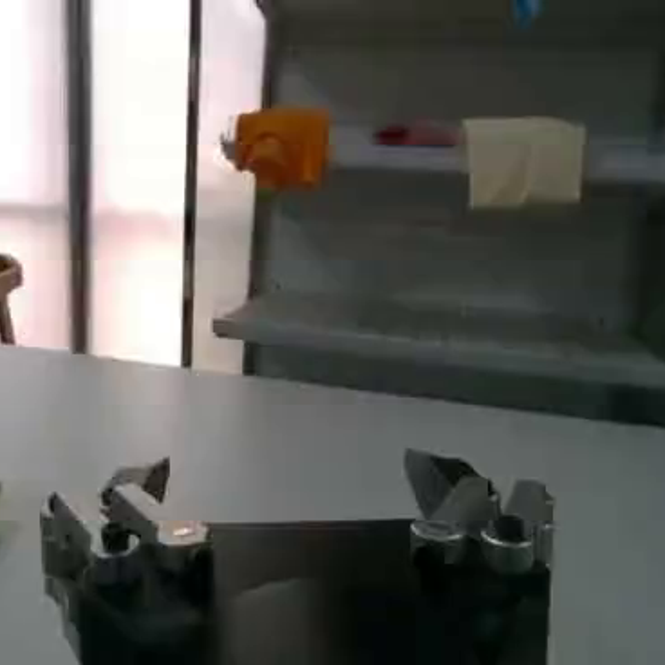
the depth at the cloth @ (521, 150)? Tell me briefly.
41.6 inches or so.
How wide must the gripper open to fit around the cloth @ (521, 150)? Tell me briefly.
Around 7.7 inches, I'd say.
